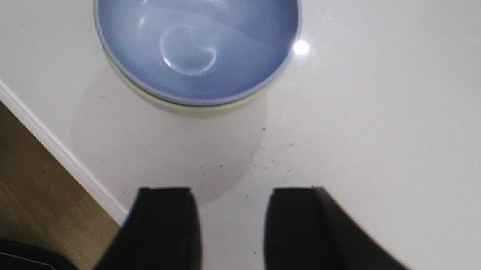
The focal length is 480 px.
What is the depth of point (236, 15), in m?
0.369
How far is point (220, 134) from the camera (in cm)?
35.4
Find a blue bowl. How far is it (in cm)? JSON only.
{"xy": [197, 13], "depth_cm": 37.3}
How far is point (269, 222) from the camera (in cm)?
10.4
